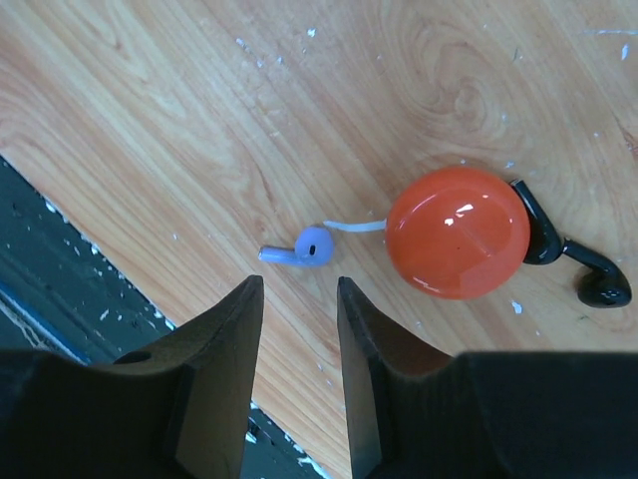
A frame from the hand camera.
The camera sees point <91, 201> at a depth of 18cm.
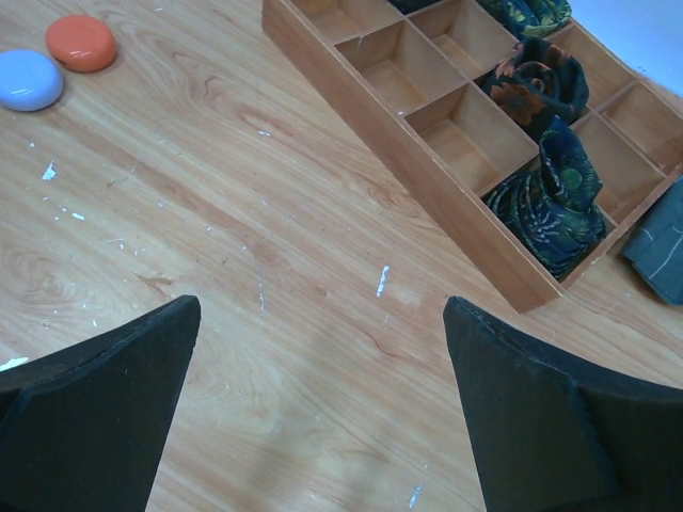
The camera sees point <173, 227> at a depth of 30cm.
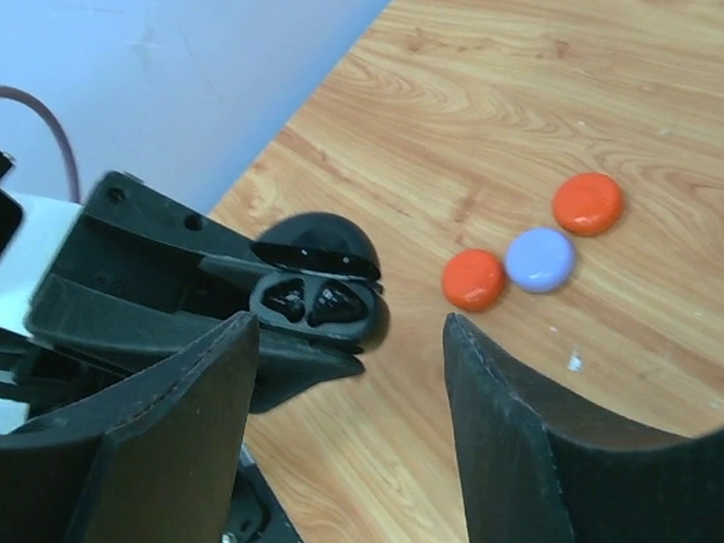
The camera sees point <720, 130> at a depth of 37cm.
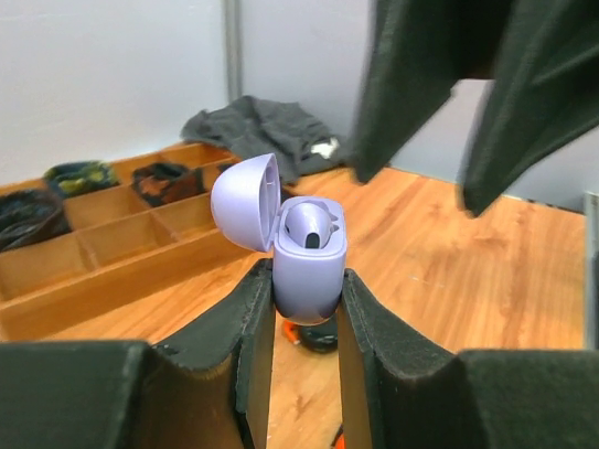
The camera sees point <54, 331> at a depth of 41cm.
